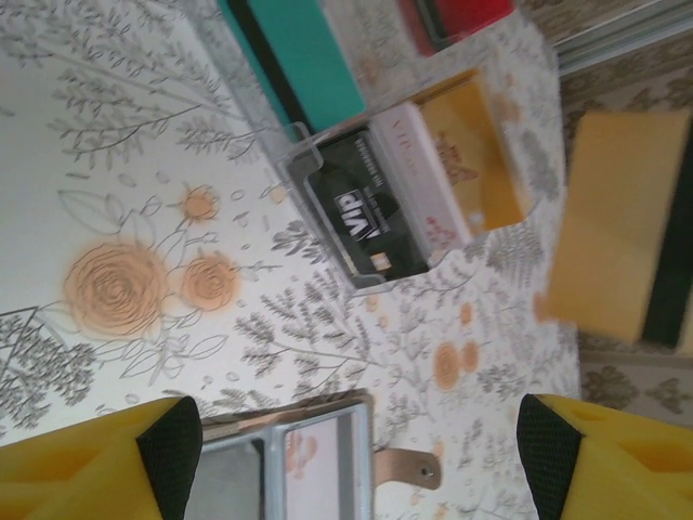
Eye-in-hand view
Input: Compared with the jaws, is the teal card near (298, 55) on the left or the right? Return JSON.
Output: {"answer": "left"}
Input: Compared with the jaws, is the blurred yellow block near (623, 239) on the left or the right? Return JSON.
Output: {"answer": "right"}
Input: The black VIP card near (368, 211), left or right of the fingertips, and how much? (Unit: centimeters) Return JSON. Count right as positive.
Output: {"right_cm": 0.8}
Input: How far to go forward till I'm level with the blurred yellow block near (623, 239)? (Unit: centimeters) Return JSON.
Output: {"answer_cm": 7.9}
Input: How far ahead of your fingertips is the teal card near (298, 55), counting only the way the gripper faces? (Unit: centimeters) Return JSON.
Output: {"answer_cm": 17.4}
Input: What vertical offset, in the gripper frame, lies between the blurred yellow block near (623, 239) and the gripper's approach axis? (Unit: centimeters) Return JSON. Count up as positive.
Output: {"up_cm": 0.9}
